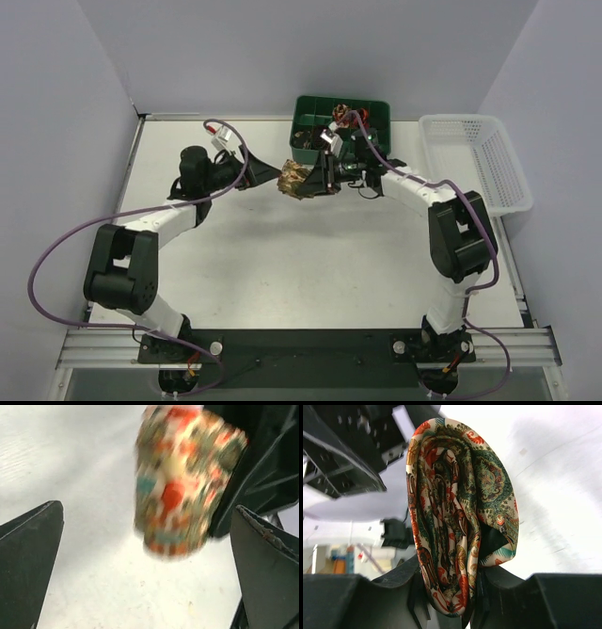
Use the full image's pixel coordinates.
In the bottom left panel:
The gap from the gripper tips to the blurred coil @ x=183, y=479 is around 2.5 centimetres.
